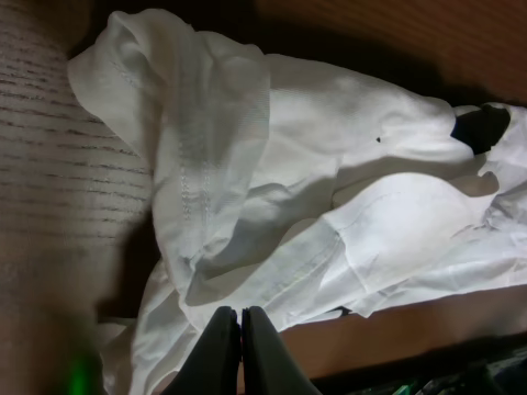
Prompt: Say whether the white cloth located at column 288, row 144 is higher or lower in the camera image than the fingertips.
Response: In the camera image, the white cloth located at column 288, row 144 appears higher than the fingertips.

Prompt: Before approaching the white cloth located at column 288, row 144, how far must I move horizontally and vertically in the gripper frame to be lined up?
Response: It's 0.019 m to the right and 0.030 m up.

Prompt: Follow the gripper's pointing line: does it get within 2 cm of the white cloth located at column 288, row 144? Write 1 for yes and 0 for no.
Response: 0

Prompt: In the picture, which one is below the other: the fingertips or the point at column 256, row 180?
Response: In the picture, the fingertips are below the point at column 256, row 180.

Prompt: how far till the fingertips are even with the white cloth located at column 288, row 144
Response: 0.063 m ahead.

